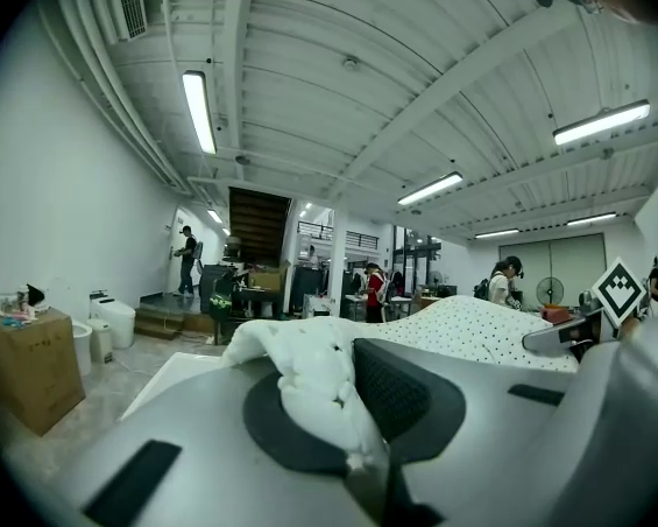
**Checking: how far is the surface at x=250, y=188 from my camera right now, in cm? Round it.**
Roughly 297 cm.

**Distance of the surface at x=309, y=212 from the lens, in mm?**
Close to 4410 mm.

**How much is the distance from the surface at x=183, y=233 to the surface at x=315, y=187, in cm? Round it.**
It's about 320 cm.

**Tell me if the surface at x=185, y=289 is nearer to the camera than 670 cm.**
yep

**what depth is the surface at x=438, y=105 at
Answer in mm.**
I'd say 1006 mm.

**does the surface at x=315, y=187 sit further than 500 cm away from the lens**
nope

